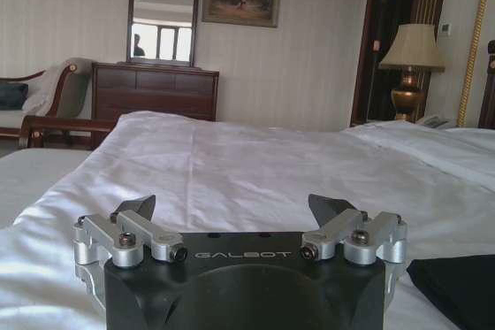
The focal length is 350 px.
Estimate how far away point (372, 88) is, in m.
3.705
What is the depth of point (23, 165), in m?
1.402
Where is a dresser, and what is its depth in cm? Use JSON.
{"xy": [125, 87], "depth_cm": 319.6}
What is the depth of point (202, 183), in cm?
76.3
